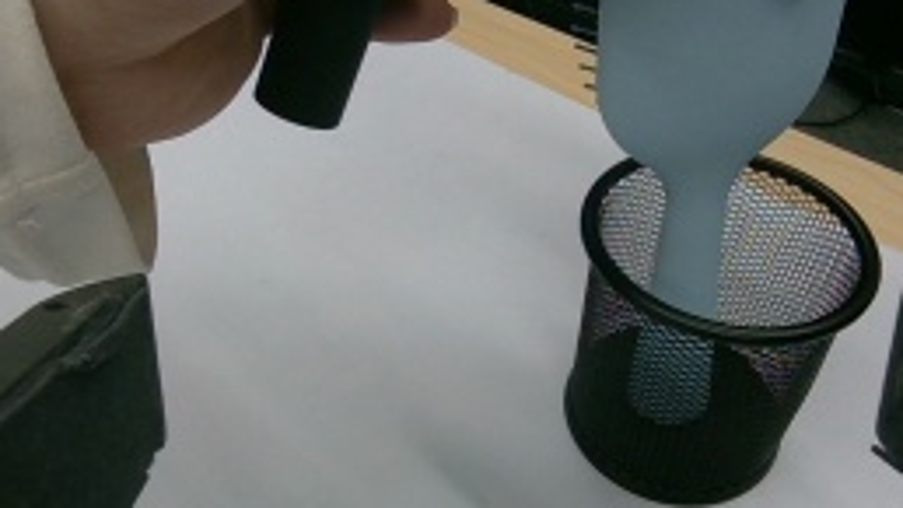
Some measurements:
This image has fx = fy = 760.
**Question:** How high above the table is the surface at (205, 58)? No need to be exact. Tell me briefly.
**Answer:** Its height is 174 mm.

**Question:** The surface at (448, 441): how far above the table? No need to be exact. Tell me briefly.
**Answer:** Its height is 0 mm.

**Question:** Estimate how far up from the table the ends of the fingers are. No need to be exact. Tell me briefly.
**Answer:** The drop is 173 mm.

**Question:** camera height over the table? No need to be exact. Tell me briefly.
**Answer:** The camera is at 255 mm.

